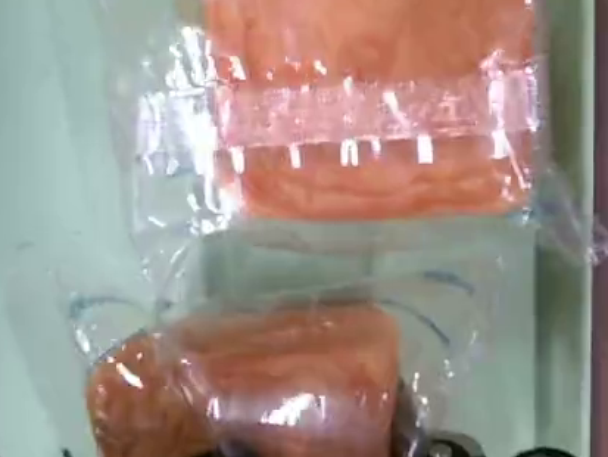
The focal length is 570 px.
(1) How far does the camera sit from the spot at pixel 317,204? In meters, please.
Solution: 0.131
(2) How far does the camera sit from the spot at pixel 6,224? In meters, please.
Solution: 0.183
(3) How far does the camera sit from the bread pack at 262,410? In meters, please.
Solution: 0.123
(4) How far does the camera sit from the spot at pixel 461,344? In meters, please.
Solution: 0.171
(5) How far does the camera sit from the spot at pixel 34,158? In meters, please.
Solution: 0.178
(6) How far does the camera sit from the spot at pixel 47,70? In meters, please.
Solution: 0.173
